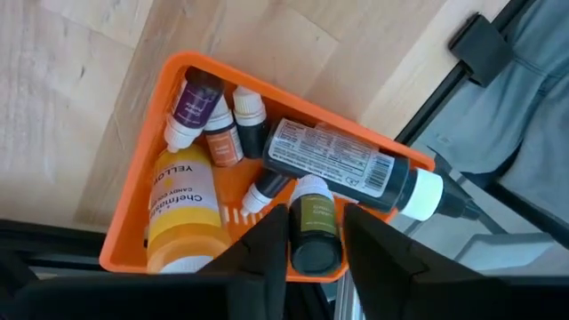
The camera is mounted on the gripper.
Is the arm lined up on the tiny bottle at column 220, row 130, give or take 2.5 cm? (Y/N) N.
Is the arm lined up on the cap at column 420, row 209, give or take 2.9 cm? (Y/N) N.
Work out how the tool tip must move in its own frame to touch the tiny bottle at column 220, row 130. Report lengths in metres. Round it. 0.04 m to the left / 0.02 m up / 0.04 m forward.
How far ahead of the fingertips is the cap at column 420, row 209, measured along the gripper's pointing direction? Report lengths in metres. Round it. 0.04 m.
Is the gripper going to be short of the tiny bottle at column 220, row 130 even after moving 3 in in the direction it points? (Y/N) N.
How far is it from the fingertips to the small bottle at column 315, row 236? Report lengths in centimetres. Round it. 3 cm.
